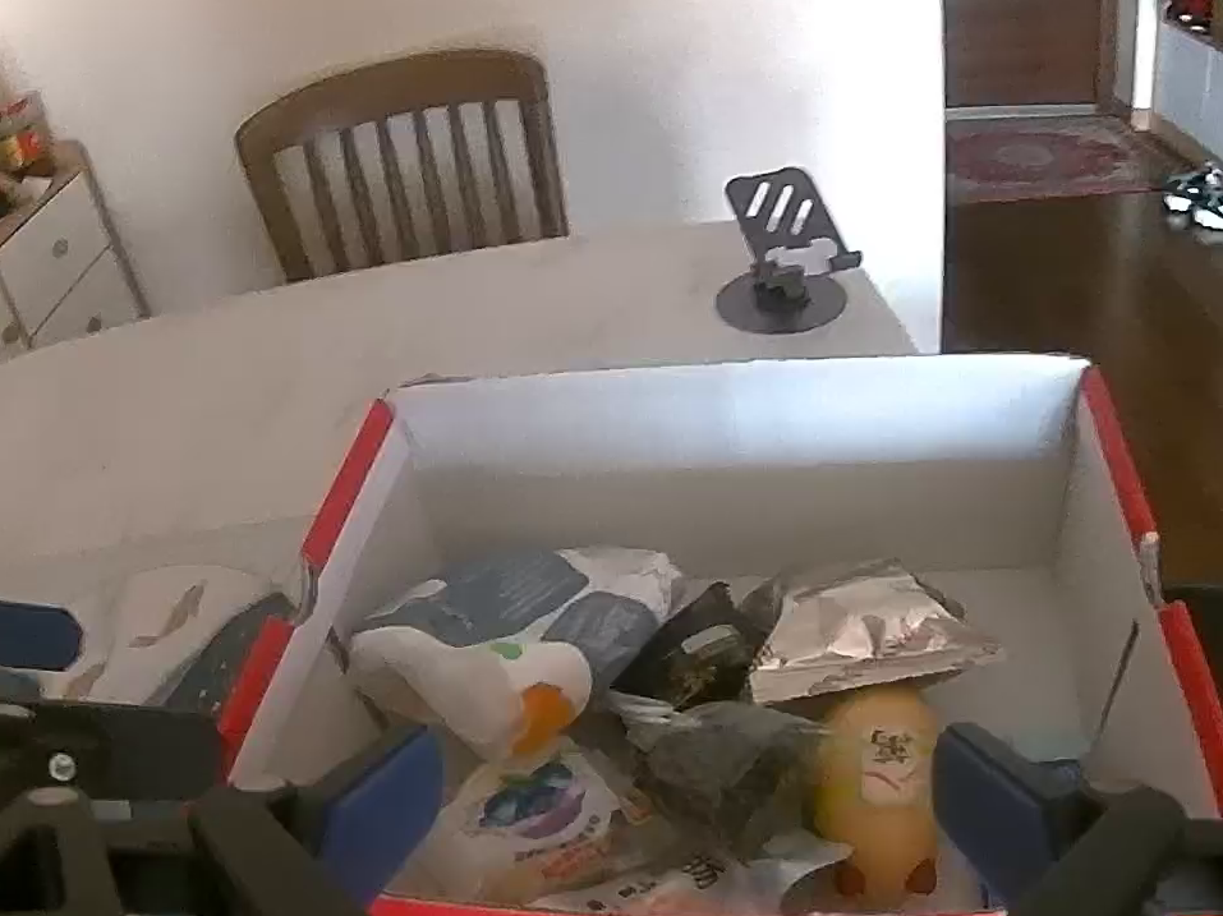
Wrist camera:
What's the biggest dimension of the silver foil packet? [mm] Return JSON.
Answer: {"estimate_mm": 71}
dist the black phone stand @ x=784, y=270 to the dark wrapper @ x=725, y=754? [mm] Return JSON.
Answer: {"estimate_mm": 331}
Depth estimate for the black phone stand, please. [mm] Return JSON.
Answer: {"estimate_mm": 535}
